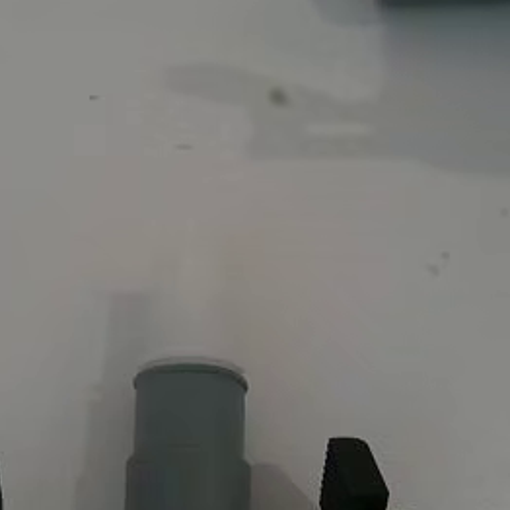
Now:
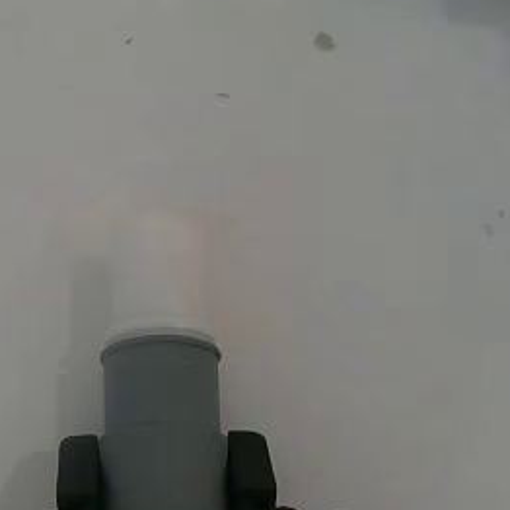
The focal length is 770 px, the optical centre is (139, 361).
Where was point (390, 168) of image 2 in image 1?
[342, 213]
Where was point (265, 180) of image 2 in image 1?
[226, 225]
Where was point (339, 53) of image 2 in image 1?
[293, 107]
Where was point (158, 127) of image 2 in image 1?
[125, 177]
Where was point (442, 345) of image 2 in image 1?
[394, 378]
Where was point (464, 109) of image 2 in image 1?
[409, 159]
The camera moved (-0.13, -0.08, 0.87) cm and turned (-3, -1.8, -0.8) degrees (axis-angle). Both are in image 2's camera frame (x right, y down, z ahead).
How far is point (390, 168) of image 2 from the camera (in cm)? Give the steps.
In image 1: (342, 213)
Lens distortion: small
With the camera's turn undone = (342, 213) rotated by (3, 1.8, 0.8) degrees = (373, 172)
Parallax in x = 373 − 390 = -17 px
Pixels from centre = 373 − 139 = 234 px
Depth = (focal length × move right − pixels from centre × move ahead) ÷ parallax = (770 × (-0.13) − 234 × 0.87) ÷ (-17) = (-100.1 − 203.58) ÷ (-17) = -303.68 ÷ (-17) = 17.9 cm
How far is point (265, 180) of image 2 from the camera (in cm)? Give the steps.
In image 1: (226, 225)
Lens distortion: small
With the camera's turn undone = (226, 225) rotated by (3, 1.8, 0.8) degrees = (254, 184)
Parallax in x = 254 − 265 = -11 px
Pixels from centre = 254 − 139 = 115 px
Depth = (focal length × move right − pixels from centre × move ahead) ÷ parallax = (770 × (-0.13) − 115 × 0.87) ÷ (-11) = (-100.1 − 100.05) ÷ (-11) = -200.15 ÷ (-11) = 18.2 cm
